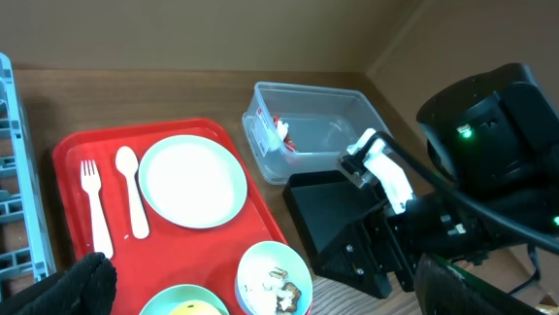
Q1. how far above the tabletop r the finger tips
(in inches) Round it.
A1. 15

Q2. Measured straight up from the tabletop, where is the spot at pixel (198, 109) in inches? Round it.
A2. 0

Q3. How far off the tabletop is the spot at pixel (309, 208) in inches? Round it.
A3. 0

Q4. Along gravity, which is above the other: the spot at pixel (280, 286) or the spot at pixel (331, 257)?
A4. spot at pixel (331, 257)

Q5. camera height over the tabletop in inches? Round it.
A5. 18

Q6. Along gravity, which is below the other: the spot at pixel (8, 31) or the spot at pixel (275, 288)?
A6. spot at pixel (275, 288)

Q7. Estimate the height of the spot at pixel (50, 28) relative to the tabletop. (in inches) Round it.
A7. 3

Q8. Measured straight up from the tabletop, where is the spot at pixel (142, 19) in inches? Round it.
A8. 5

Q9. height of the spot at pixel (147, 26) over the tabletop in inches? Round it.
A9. 4

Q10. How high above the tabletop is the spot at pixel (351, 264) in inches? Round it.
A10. 10

